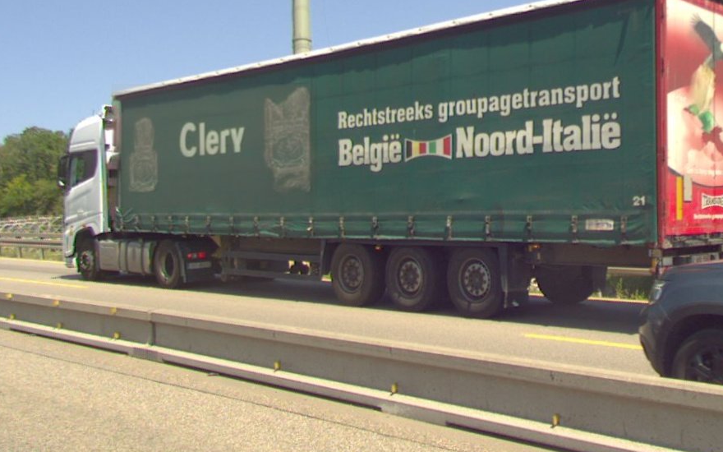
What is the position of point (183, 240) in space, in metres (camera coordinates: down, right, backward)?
(0.30, -3.94, -19.38)

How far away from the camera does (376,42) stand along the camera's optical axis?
12391mm

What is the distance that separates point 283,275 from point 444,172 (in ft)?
14.1

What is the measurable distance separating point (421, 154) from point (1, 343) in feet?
19.1

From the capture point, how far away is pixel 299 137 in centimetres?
1395

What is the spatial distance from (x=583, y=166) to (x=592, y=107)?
2.30 feet

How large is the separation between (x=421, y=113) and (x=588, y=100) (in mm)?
2831

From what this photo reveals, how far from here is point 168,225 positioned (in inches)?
679

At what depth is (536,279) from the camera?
409 inches

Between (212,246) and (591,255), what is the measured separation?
859 cm

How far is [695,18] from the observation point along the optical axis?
8.45 meters

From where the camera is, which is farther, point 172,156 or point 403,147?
point 172,156

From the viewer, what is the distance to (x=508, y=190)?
10.5 metres

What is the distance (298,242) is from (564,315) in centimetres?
617

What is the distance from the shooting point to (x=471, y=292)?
1122cm

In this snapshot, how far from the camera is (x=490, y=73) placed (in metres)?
10.7

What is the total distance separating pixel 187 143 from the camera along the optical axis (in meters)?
16.8

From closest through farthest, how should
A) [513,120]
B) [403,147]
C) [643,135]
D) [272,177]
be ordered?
[643,135] → [513,120] → [403,147] → [272,177]

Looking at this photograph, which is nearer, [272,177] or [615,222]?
[615,222]

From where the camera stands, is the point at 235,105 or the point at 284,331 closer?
the point at 284,331

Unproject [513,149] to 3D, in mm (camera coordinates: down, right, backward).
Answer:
(-965, 1970, -10478)

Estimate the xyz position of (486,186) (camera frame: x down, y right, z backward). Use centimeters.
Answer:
(-51, 167, -1081)

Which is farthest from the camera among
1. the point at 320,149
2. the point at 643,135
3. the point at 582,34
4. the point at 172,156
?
the point at 172,156
